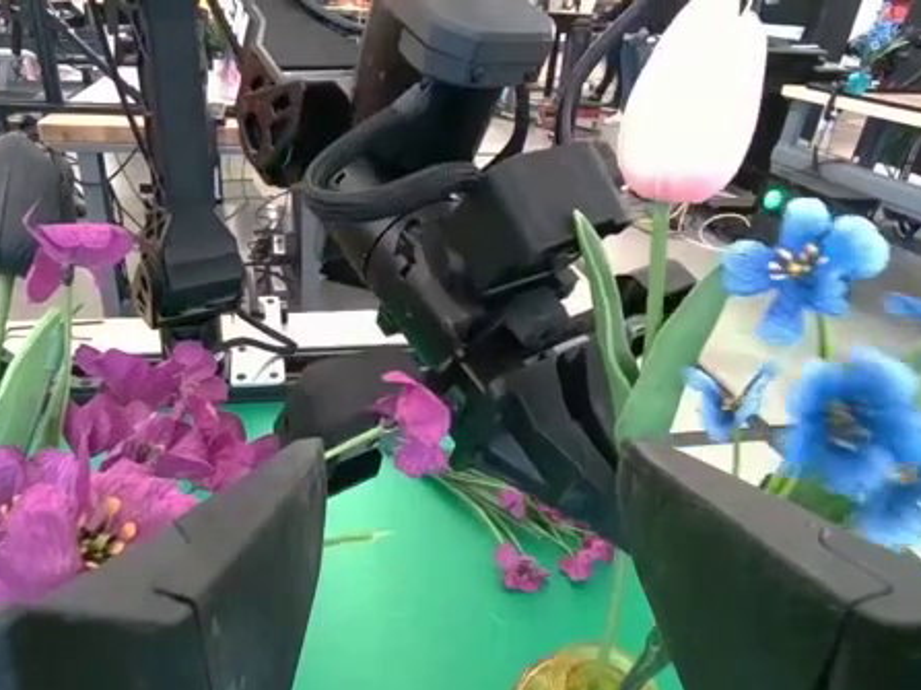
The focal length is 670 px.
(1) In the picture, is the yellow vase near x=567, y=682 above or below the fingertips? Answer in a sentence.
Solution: The yellow vase near x=567, y=682 appears below the fingertips in the picture.
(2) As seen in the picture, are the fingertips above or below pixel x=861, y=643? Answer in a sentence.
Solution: The fingertips appear above pixel x=861, y=643 in the picture.
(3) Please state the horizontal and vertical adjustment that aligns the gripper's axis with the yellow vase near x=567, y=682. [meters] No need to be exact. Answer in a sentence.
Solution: Adjust 0.06 metres right and 0.17 metres down.
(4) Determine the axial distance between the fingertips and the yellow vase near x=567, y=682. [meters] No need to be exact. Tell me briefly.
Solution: Estimated 0.12 metres.
